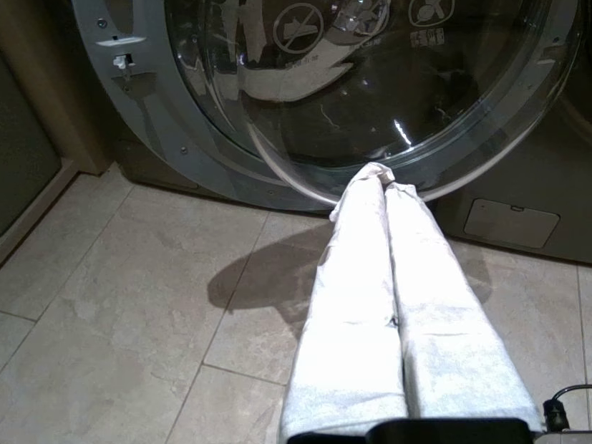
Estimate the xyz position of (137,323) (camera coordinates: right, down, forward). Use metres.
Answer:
(-0.315, 0.202, 0.971)

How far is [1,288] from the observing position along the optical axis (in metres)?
1.051

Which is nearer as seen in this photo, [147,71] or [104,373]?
[147,71]

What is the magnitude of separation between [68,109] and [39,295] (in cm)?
40.2

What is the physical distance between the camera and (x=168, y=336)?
94.7cm

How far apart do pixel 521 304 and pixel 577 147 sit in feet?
1.128

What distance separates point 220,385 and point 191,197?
0.486 meters

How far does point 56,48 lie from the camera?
940 mm

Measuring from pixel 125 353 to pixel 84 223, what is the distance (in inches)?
14.50

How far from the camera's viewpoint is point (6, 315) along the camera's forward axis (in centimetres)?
101.0

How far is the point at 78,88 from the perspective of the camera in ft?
3.327

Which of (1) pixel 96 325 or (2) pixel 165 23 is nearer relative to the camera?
(2) pixel 165 23

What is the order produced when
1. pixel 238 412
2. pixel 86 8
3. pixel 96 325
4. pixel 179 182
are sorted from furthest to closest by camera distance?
pixel 179 182 → pixel 96 325 → pixel 238 412 → pixel 86 8

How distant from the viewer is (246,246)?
3.514ft

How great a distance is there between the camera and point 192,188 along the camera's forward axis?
3.758ft

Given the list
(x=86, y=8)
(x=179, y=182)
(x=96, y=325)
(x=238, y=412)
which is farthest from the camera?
(x=179, y=182)

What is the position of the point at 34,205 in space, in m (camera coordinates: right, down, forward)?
(-0.592, -0.037, 1.115)

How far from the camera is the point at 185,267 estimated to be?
3.437ft

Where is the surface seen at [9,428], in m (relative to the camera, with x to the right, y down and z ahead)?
(-0.500, 0.363, 0.870)

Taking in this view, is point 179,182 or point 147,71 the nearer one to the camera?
point 147,71

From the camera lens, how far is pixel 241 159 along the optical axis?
1.824ft

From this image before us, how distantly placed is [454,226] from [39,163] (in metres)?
0.933

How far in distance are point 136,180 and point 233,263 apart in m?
0.361
